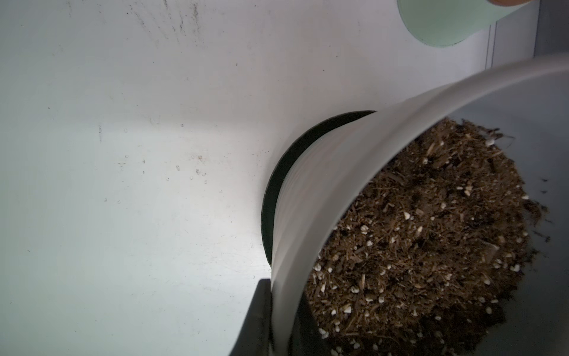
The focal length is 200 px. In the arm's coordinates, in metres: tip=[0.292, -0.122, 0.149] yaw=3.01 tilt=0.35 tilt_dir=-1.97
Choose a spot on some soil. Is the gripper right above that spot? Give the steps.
Soil: at (423, 256)
Where the gripper would land: (281, 288)
Error right in the picture ≈ 0.126 m
Error up in the picture ≈ -0.023 m (measured parallel to the ground, though from here the point appears above the landing spot)
Picture right, in the arm's axes = (cos(yaw), sin(yaw)) = (cos(3.01), sin(3.01)) = (-0.991, 0.131)
Picture up, in the arm's axes = (-sin(yaw), cos(yaw)) = (-0.131, -0.991)
Move = error right × picture right + error up × picture up = 0.126 × (-0.991, 0.131) + (-0.023) × (-0.131, -0.991) = (-0.122, 0.039) m
New position = tip + move = (0.292, -0.122) + (-0.122, 0.039) = (0.170, -0.083) m
Length of the move = √((-0.122)² + 0.039²) = 0.128 m
Lined up (within 0.02 m)? 0.128 ≥ 0.02, so no
